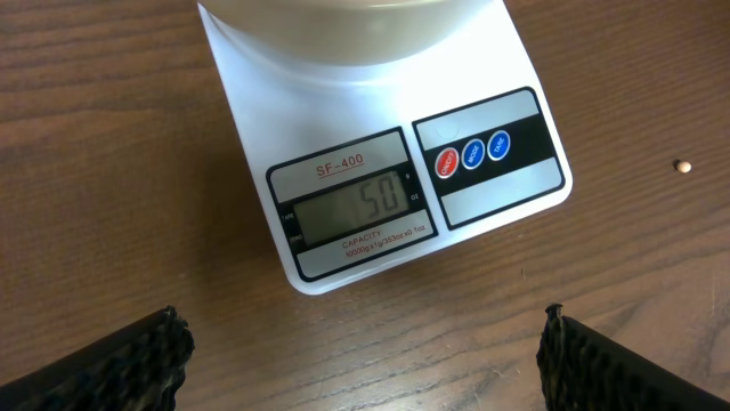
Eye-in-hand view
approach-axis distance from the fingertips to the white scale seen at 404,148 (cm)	9.8
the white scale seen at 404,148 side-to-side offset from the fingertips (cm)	right 1.8
